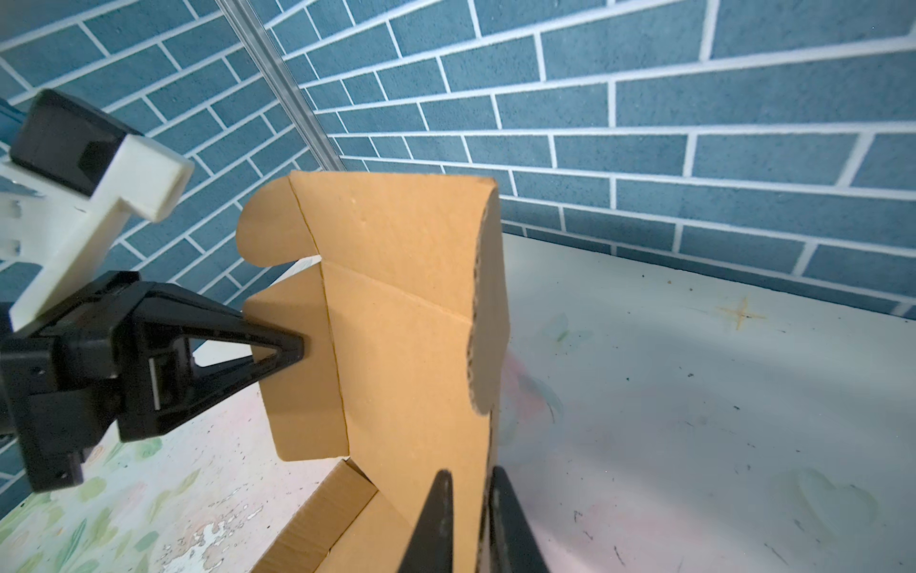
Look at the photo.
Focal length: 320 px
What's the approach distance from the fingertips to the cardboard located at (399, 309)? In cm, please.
8.2 cm.
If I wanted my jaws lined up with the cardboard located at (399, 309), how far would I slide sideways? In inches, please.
1.2 in left.
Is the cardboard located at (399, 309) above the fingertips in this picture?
Yes.
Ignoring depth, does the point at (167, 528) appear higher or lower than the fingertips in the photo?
Lower.
